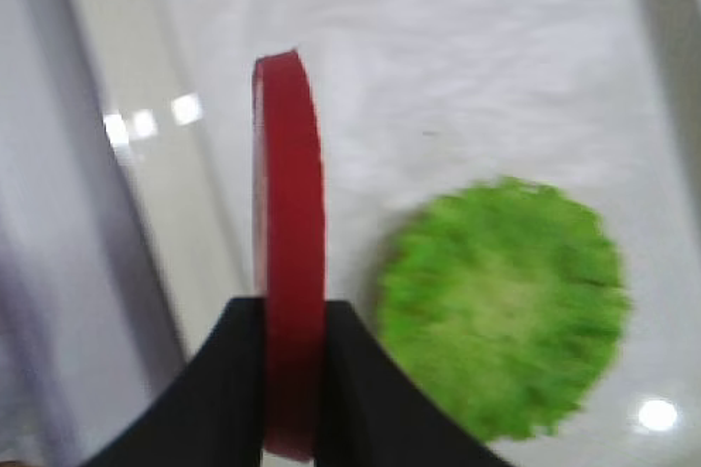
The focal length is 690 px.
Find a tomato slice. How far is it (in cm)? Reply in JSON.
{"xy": [290, 295], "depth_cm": 10.1}
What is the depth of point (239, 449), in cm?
7.6
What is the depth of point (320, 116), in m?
0.299
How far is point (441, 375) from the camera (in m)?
0.292
